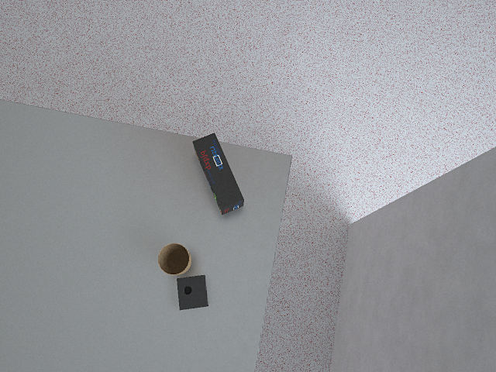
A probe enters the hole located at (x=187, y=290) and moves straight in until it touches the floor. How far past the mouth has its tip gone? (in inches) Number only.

0.5

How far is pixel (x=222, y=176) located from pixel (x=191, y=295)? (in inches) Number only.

10.4

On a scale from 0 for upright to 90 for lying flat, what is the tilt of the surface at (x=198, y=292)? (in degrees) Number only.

90

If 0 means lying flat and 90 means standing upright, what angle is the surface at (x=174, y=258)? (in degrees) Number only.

0

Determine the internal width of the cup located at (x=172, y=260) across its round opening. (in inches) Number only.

2.4

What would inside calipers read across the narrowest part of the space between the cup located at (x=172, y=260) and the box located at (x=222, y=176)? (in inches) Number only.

4.3

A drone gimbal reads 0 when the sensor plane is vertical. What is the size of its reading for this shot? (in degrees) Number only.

77

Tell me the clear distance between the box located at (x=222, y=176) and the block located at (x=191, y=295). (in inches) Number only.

5.5

